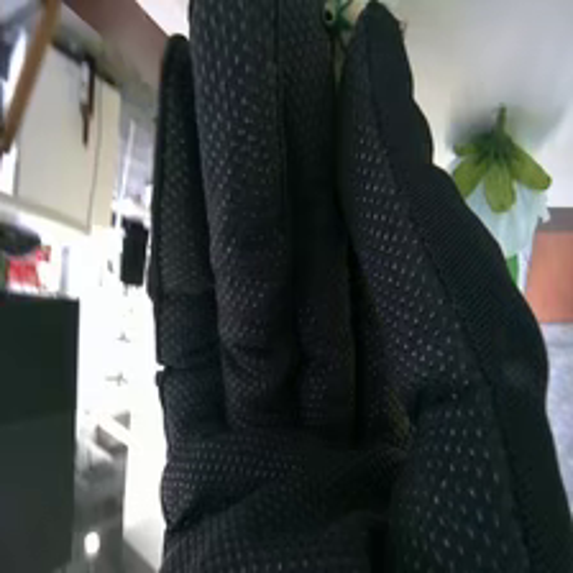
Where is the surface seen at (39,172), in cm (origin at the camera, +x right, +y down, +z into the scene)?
(-136.5, -34.4, 156.6)

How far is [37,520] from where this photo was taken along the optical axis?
64.5 cm

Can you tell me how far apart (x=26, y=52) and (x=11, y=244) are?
0.27 metres

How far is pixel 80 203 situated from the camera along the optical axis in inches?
68.87

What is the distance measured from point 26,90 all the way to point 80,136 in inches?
48.37

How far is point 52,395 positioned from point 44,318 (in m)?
0.10

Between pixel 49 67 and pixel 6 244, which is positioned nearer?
pixel 6 244

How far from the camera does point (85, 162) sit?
1771mm

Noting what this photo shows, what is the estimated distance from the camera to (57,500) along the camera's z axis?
0.68 m

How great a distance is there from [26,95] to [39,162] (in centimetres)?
112.2

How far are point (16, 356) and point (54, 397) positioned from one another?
0.321ft

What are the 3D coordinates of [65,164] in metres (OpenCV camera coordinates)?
(-1.309, -0.393, 1.672)

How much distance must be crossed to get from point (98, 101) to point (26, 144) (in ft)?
1.44

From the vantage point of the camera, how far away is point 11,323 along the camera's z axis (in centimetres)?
59.1

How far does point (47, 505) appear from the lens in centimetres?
66.4

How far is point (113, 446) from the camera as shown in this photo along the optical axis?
3.97 meters

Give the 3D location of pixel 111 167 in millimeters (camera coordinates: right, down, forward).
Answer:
(-1201, -444, 1935)

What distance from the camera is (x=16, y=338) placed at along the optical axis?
600mm

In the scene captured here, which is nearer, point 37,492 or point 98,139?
point 37,492

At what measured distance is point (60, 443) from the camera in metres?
0.69
